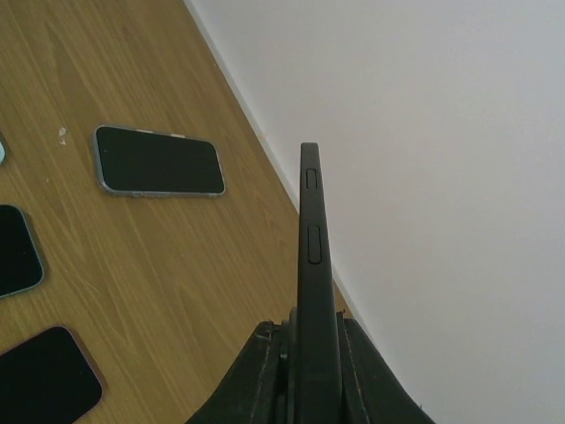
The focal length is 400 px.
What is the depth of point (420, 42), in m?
0.45
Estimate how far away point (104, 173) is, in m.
0.38
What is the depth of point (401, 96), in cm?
48.3
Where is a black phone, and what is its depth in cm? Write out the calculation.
Pixel: (11, 263)
Opposite edges: (12, 206), (12, 293)
Span in pixels = 293 − 206 = 87 px
Actual span ≈ 6.9 cm
Depth = focal length × actual span / span in pixels = 400 × 6.9 / 87 = 31.7 cm
